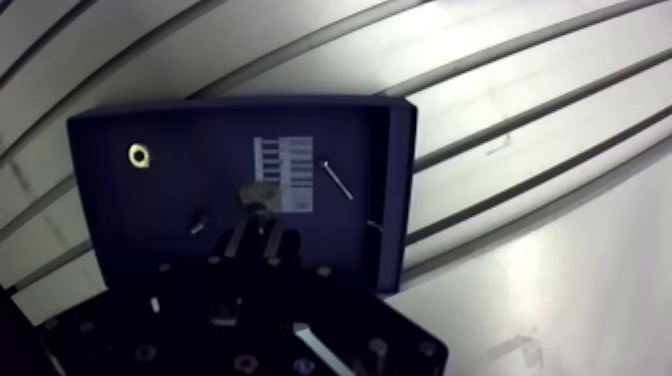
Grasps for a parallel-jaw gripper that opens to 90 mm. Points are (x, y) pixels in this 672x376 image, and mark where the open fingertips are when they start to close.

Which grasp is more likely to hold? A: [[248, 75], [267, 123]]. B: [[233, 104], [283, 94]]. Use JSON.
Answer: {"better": "A", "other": "too_narrow"}

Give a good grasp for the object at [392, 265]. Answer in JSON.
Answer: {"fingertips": [[232, 77], [233, 121]]}

